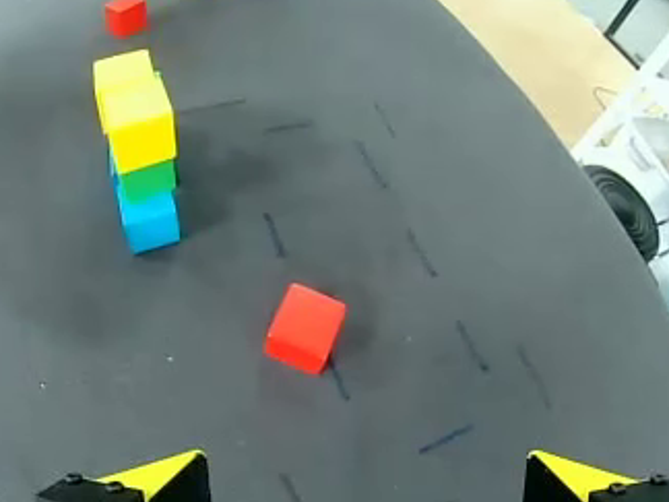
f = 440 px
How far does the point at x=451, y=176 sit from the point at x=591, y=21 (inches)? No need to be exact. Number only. 130
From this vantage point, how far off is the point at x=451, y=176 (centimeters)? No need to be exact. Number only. 31
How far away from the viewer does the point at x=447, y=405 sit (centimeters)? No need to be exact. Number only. 22
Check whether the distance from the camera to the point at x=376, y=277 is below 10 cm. No
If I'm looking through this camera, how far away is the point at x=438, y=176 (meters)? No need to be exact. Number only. 0.31
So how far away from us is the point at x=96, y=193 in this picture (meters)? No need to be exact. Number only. 0.25
